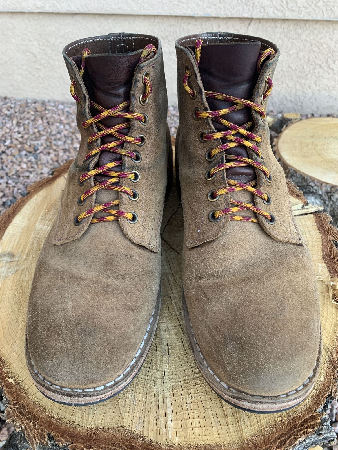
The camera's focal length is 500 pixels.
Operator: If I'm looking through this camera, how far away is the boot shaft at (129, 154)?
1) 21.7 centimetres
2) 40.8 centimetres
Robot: 2
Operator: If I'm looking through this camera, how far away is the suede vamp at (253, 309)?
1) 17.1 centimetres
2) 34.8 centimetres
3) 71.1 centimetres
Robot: 2
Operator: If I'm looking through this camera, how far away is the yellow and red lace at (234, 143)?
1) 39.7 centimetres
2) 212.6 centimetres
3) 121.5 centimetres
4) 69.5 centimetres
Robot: 1
